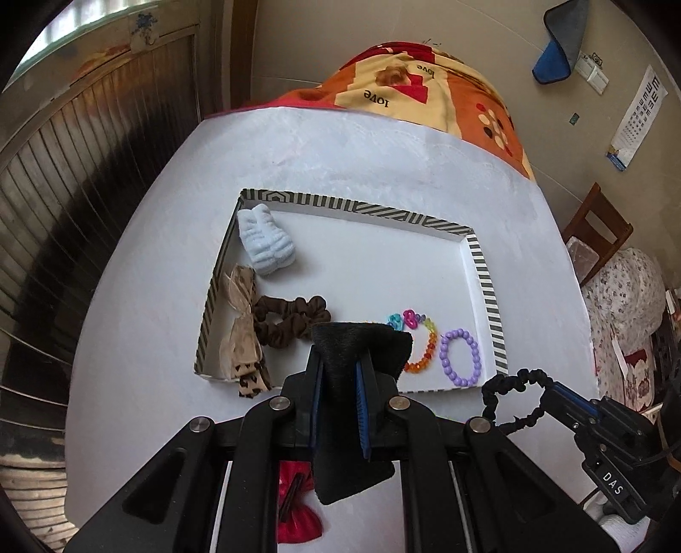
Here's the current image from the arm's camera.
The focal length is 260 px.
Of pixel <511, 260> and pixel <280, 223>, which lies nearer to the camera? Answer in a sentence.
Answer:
It's pixel <280, 223>.
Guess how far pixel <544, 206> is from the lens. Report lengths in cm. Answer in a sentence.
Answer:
I'd say 46.6 centimetres.
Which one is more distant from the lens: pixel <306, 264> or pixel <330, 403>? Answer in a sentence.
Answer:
That's pixel <306, 264>.
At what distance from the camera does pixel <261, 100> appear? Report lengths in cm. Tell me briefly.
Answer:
Approximately 66.1 centimetres.
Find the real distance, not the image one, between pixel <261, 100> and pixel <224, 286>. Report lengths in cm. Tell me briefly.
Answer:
Straight line: 74.0 centimetres.
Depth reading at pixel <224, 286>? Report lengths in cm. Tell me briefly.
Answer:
Approximately 24.8 centimetres.
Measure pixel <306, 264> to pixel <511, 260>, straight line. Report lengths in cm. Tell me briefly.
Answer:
Around 36.2 centimetres, point to point.
